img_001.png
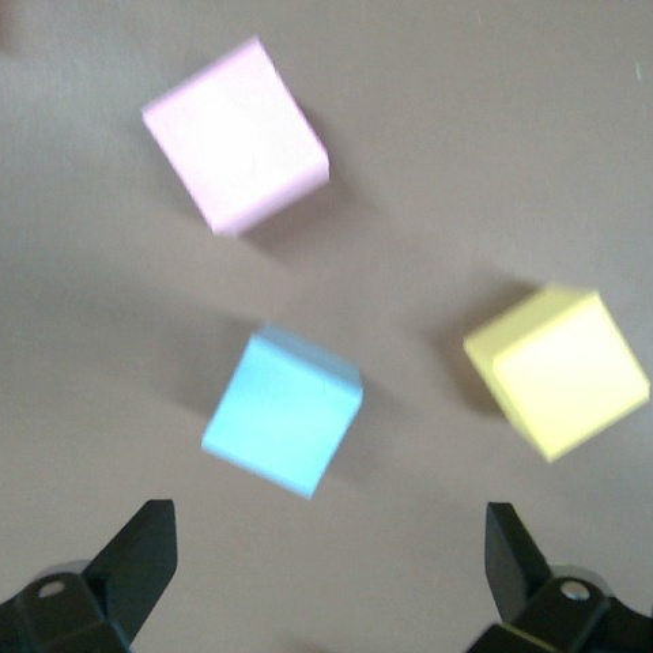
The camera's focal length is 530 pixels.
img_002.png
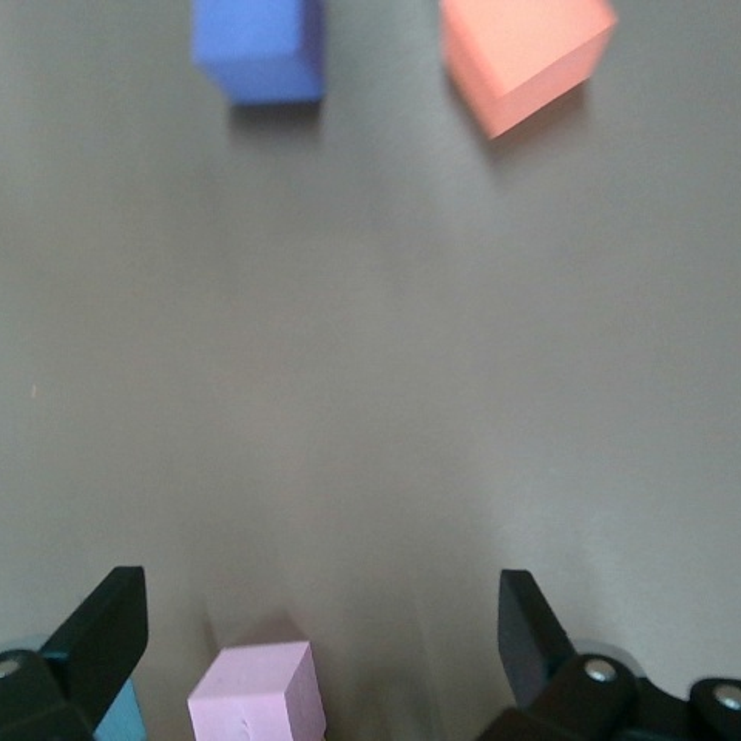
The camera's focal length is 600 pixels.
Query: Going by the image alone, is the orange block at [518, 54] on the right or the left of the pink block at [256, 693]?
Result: right
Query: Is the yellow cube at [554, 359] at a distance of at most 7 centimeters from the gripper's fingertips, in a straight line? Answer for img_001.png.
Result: no
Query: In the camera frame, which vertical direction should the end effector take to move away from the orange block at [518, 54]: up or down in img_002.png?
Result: down
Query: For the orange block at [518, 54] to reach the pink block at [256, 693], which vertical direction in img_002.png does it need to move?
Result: down
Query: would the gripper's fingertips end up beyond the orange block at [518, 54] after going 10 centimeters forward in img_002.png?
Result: no
